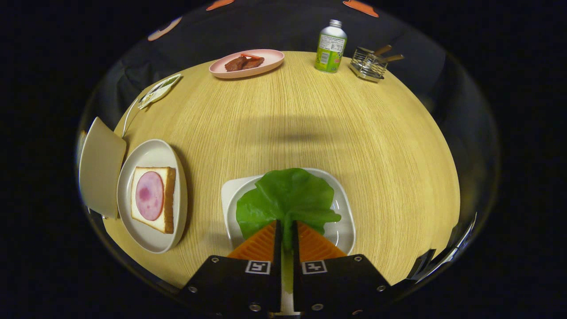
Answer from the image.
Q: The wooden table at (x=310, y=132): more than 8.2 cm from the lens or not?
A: Yes
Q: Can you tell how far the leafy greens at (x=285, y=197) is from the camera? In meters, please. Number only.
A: 0.144
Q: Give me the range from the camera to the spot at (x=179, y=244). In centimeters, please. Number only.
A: 13.0
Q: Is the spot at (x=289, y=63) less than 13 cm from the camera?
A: No
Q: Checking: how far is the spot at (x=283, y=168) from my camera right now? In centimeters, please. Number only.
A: 17.6
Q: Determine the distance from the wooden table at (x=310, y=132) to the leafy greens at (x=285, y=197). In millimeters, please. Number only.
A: 111
